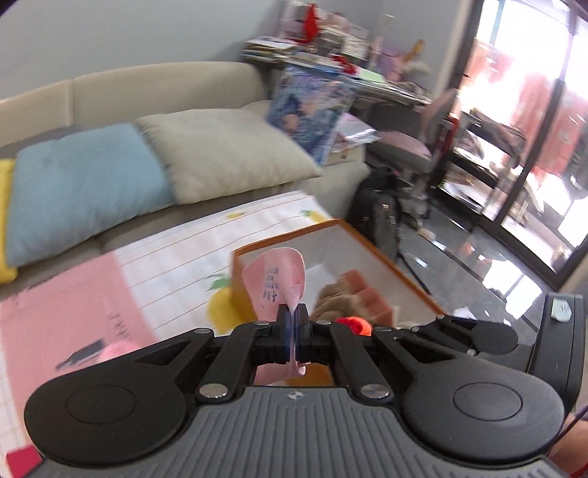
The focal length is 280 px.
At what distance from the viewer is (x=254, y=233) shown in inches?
23.05

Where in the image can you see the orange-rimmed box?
(371, 243)

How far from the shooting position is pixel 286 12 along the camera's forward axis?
3.959ft

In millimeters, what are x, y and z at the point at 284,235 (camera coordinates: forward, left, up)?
(424, 17, 16)

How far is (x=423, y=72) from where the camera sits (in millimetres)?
1663

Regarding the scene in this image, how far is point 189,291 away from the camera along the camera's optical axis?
1.446 feet

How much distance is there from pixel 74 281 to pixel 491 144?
2130 millimetres

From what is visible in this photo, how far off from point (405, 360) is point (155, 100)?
1265 mm

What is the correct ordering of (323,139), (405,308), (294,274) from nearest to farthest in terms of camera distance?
(294,274) → (405,308) → (323,139)

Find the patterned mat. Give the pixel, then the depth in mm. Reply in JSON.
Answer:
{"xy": [176, 250], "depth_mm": 499}

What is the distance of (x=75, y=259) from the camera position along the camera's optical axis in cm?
43.4

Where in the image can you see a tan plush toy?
(342, 294)

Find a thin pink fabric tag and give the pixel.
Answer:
(279, 279)

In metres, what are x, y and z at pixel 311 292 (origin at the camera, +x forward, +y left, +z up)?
(0.498, -0.030, -0.087)

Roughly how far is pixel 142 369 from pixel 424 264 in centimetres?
147.4

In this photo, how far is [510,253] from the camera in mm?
1758

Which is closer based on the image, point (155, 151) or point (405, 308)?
point (405, 308)

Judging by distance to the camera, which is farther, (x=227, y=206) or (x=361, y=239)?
(x=227, y=206)

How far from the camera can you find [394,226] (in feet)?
3.587

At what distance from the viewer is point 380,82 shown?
130.2cm

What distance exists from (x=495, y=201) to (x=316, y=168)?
6.016ft
